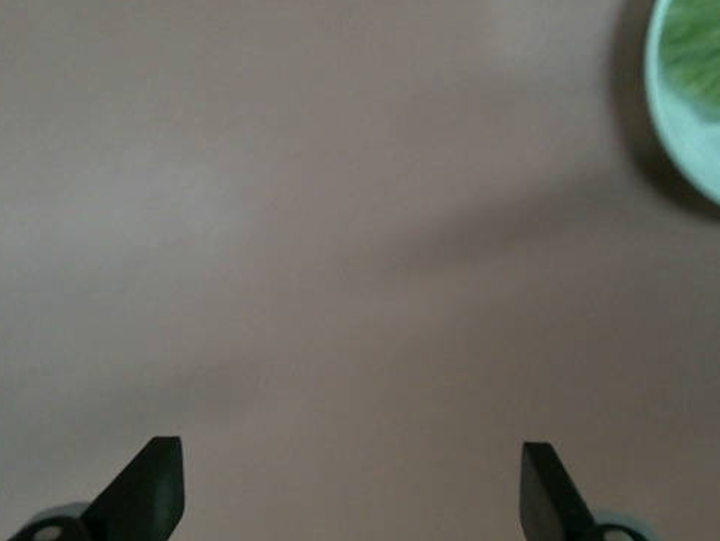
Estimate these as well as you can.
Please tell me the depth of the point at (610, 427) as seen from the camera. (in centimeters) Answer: 39.0 cm
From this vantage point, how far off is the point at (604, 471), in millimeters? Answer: 396 mm
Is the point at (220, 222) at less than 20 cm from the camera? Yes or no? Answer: no
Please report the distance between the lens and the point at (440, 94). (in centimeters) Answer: 34.6 cm
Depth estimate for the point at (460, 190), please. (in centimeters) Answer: 35.8 cm
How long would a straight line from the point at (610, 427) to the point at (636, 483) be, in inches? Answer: 1.9 in
